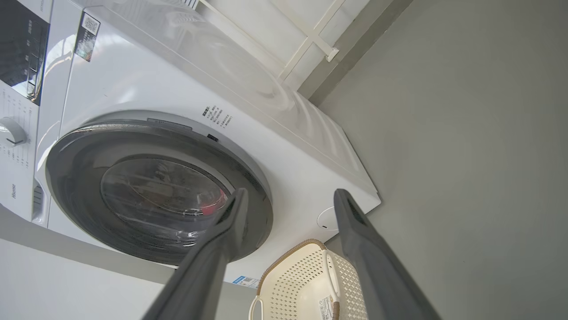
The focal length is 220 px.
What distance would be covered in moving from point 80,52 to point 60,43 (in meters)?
0.03

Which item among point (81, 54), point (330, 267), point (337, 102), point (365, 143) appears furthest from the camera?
point (337, 102)

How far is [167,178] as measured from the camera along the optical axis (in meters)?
0.55

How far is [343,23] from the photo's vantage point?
1062 mm

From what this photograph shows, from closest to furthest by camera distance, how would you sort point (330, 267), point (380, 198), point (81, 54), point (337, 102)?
1. point (81, 54)
2. point (330, 267)
3. point (380, 198)
4. point (337, 102)

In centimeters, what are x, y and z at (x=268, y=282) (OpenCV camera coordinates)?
(-3.5, 34.1, 60.3)

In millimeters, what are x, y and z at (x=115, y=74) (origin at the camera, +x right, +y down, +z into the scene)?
(-245, -125, 317)

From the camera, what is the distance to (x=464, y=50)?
55.8 cm

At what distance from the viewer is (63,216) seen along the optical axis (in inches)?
20.02

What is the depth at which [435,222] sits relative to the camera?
43.3cm

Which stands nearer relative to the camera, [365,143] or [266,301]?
[266,301]

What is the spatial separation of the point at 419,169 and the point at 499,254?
226 mm

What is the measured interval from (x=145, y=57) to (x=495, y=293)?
62.5 centimetres

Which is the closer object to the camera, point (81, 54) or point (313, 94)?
point (81, 54)

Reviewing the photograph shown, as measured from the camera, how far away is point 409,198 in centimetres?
50.1

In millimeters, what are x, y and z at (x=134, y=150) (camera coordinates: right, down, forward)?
(-256, -14, 378)

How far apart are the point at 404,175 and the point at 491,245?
8.78 inches

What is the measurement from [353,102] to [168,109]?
2.322ft

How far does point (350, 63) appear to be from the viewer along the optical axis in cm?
98.0

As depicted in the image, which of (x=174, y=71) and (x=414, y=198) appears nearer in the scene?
(x=174, y=71)

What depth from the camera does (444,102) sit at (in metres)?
0.54

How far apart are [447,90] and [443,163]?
21.1 centimetres

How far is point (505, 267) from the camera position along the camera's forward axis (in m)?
0.32
